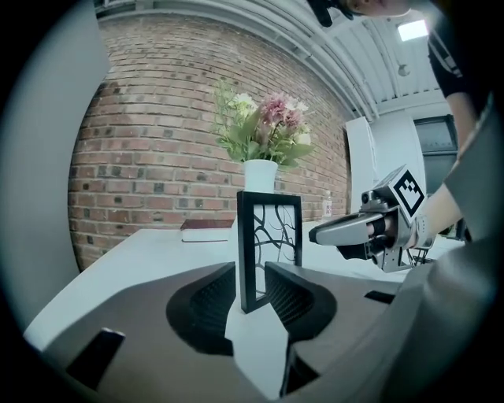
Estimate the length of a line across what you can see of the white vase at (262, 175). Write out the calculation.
Actual span ≈ 4.8 cm
Edges: (244, 175), (275, 175)
Span in the image = 275 − 244 = 31 px
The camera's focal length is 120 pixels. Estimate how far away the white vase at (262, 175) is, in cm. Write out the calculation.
Depth = focal length × actual span / span in the image = 120 × 4.8 / 31 = 18.6 cm
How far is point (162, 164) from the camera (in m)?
0.41
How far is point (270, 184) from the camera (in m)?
0.18
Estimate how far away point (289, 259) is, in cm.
16.6
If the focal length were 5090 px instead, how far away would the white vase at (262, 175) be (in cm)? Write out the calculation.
Depth = focal length × actual span / span in the image = 5090 × 4.8 / 31 = 788.1 cm
